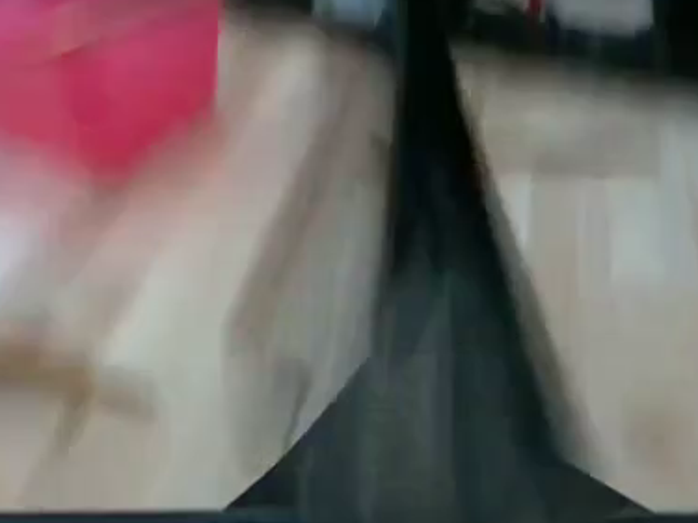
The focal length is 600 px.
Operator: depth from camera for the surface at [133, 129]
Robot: 13.1 inches
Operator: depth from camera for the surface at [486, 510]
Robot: 2.5 inches
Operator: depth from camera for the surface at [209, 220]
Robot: 12.0 inches
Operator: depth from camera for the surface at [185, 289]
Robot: 10.8 inches
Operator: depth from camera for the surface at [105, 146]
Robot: 12.6 inches
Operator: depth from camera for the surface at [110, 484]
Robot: 8.3 inches
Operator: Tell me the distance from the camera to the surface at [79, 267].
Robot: 11.0 inches
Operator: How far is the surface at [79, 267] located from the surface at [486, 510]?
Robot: 10.2 inches
